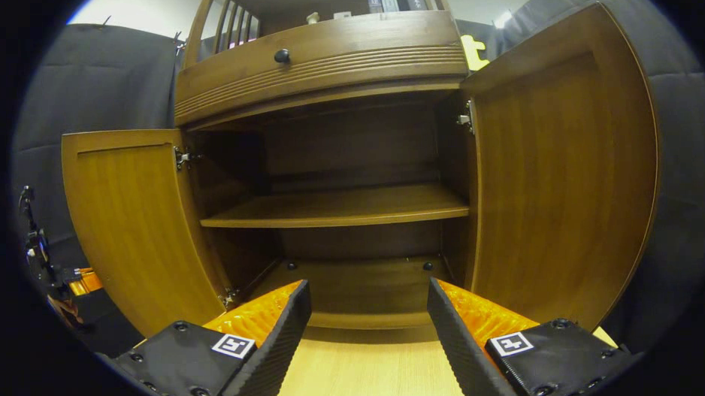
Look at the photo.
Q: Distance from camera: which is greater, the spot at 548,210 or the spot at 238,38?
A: The spot at 238,38
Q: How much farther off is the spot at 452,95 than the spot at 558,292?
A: About 0.232m
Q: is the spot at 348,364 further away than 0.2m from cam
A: Yes
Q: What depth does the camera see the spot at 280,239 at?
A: About 0.855m
